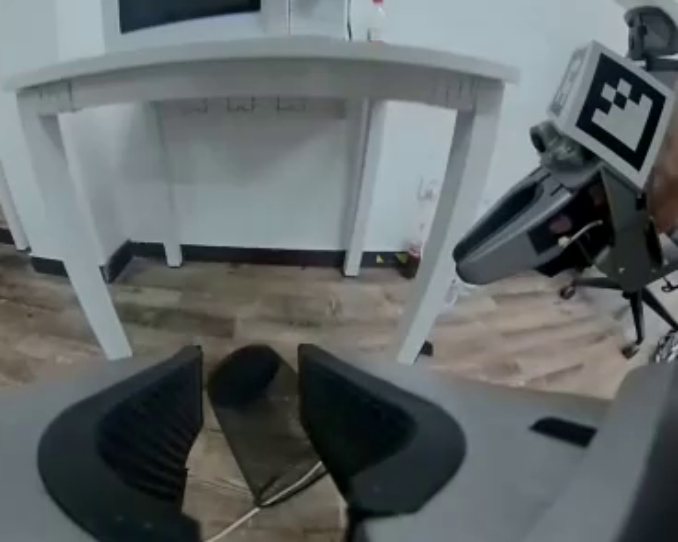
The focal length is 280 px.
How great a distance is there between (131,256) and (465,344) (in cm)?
133.8

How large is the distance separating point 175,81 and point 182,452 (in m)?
0.391

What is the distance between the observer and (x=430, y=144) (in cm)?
95.4

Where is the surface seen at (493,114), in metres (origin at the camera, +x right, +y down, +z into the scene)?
(0.247, -0.219, 0.379)

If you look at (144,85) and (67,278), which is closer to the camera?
(144,85)

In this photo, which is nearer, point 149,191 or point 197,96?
point 197,96

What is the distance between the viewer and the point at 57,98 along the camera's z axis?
0.222m

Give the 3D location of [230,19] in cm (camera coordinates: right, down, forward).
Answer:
(-13.7, -37.4, 28.6)

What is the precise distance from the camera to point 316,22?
0.982 feet

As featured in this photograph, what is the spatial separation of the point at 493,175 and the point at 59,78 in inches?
53.02

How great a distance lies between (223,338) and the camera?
2.632 feet

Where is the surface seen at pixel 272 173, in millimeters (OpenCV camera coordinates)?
(-223, -342, 917)

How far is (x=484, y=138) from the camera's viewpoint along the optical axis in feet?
1.319

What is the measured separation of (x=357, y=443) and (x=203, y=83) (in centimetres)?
38.9

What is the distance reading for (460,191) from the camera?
0.451 metres

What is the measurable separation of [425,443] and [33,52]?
1149 mm

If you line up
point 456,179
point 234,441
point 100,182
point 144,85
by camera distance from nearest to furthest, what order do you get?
point 144,85 → point 456,179 → point 234,441 → point 100,182

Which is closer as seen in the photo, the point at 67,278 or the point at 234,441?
the point at 234,441

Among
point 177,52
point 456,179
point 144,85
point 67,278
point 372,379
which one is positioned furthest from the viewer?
point 67,278

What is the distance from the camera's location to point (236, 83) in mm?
283

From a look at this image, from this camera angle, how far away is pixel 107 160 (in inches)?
28.47

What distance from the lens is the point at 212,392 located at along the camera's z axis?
1.927ft

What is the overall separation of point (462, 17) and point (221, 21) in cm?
86.9
